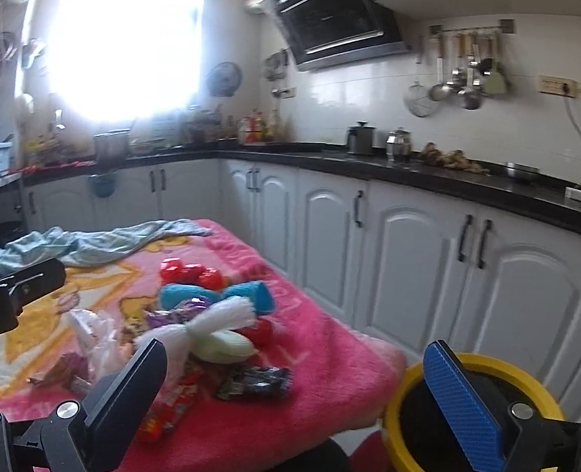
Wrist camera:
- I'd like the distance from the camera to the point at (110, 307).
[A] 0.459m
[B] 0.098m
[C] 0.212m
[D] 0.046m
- A
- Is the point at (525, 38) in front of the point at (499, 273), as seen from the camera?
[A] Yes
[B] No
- B
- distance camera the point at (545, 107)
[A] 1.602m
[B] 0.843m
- B
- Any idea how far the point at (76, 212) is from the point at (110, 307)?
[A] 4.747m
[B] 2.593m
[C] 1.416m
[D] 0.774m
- C
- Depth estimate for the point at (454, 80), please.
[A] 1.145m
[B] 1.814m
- A
